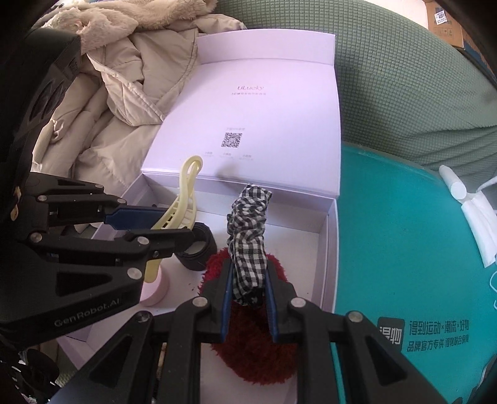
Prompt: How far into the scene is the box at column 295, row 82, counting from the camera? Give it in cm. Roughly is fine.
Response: Roughly 20 centimetres.

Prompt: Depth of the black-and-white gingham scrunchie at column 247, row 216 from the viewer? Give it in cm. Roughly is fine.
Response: It's about 13 centimetres away.

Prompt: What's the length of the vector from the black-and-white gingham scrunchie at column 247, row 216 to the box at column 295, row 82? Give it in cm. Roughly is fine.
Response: Roughly 20 centimetres.

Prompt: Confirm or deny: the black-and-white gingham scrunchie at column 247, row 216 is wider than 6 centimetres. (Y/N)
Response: N

